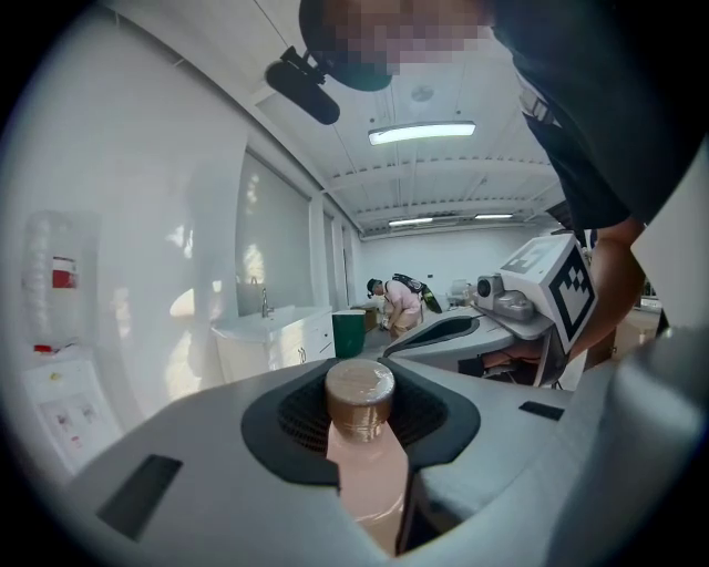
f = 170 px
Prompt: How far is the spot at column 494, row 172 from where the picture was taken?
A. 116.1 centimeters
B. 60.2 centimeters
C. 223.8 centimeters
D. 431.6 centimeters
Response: C

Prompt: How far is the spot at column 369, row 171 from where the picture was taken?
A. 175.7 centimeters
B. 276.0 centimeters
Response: B

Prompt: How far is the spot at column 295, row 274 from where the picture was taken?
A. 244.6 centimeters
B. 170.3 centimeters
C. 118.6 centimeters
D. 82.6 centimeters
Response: A

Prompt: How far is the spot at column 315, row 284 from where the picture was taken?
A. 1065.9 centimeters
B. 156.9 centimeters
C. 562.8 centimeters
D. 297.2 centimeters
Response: D

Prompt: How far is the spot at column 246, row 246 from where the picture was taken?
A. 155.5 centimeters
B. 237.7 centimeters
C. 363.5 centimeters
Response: A

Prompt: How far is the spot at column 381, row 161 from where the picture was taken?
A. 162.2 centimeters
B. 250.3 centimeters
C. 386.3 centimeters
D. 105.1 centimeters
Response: B

